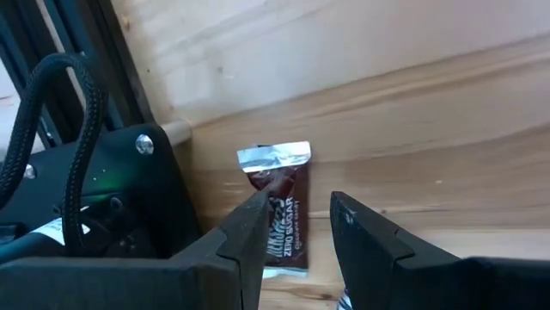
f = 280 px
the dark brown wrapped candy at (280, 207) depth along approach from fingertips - 1.5 centimeters
